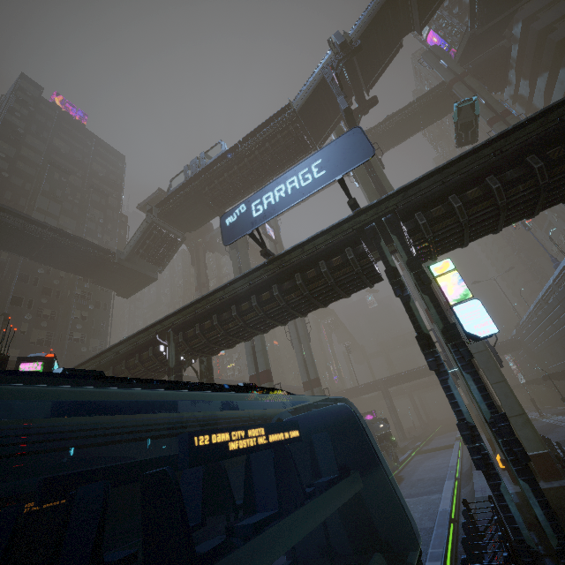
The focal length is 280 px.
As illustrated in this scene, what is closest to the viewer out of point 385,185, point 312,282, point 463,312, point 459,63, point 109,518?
point 109,518

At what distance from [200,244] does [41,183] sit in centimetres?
2380

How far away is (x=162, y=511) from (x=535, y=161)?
14.0m

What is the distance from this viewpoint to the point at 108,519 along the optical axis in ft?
27.3

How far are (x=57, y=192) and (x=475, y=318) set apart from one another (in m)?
51.7

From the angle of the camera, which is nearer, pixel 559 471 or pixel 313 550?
pixel 313 550

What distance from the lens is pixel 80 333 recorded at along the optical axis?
3503cm

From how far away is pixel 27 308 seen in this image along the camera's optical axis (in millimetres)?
31438

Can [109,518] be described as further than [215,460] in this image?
Yes

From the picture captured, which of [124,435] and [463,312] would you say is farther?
[124,435]

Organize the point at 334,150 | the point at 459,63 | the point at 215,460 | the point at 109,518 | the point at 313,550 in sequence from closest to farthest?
1. the point at 215,460
2. the point at 313,550
3. the point at 109,518
4. the point at 334,150
5. the point at 459,63

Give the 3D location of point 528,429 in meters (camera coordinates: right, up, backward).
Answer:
(13.00, -7.77, -14.94)

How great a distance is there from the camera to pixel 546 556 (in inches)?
318

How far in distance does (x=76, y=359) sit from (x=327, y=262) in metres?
34.2

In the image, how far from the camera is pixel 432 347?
33.2 ft

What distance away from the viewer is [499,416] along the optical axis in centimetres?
860

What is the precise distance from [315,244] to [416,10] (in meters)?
27.9

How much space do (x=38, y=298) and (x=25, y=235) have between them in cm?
954

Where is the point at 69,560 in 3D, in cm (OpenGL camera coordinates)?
(-135, -176, -179)

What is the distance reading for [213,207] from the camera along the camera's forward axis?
31203mm

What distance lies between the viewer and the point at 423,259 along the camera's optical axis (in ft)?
42.5

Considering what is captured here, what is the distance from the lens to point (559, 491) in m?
12.5

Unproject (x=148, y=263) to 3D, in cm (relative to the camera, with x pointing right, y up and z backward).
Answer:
(-1654, 235, -3494)
